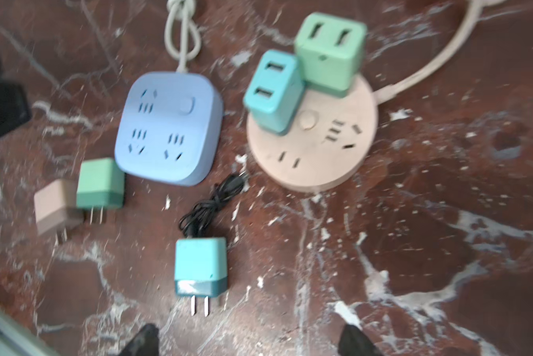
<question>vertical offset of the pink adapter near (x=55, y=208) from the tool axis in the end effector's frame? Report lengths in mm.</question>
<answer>It's 60mm down in the gripper's frame.</answer>
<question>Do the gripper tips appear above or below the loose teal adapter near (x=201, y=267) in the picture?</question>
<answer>In the picture, the gripper tips are below the loose teal adapter near (x=201, y=267).</answer>
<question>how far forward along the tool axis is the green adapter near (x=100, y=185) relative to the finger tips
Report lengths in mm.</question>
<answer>The green adapter near (x=100, y=185) is 180mm ahead.</answer>
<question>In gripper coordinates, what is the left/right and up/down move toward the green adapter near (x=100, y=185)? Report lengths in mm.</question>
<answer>Shift 144mm left and 34mm down.</answer>
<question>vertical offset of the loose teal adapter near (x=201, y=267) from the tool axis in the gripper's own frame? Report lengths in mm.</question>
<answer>You'd move 71mm down.</answer>
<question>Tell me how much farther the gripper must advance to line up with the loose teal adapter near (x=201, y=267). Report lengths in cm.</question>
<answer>Around 10.8cm forward.</answer>
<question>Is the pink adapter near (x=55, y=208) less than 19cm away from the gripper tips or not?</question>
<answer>no</answer>
